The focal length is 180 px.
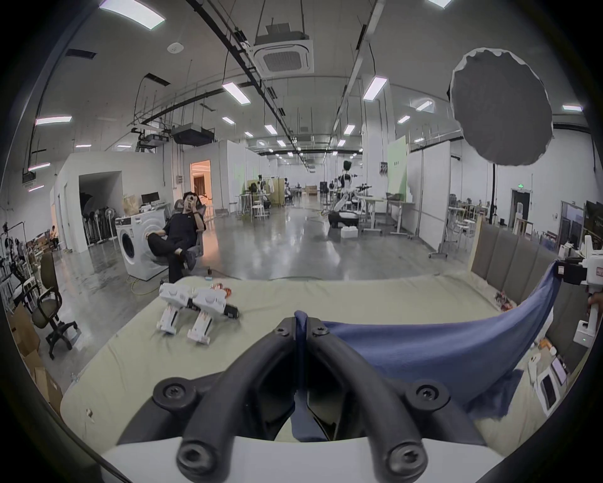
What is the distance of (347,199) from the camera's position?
3969 mm

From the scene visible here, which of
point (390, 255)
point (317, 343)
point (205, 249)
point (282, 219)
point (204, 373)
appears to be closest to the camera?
point (317, 343)

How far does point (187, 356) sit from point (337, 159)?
6978 mm

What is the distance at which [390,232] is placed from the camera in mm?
3640

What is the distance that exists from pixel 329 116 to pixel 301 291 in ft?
24.463

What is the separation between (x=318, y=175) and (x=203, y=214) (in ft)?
18.406

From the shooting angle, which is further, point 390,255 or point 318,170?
point 318,170

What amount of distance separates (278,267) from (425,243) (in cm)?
267.2

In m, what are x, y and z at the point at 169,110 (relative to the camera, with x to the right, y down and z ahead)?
(-3.896, -3.869, 3.283)

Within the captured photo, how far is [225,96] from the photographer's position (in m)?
4.302

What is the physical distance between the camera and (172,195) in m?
5.662

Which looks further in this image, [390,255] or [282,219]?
[282,219]

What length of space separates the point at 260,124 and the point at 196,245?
6.531m

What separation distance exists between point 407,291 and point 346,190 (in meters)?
3.329

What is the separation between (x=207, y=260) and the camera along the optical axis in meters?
2.477

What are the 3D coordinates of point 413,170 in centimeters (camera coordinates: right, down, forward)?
(239.2, -152.7, 316.2)

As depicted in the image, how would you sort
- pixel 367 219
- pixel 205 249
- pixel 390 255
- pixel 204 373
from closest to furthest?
pixel 204 373
pixel 390 255
pixel 205 249
pixel 367 219

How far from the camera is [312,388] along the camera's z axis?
0.078m

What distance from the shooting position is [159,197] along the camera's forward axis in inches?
211.69

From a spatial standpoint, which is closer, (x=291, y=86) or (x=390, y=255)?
(x=390, y=255)

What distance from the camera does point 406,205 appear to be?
11.939 ft

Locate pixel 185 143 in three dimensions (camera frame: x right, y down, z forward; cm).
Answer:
(-445.0, -376.4, 519.7)

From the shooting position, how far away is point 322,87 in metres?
4.480
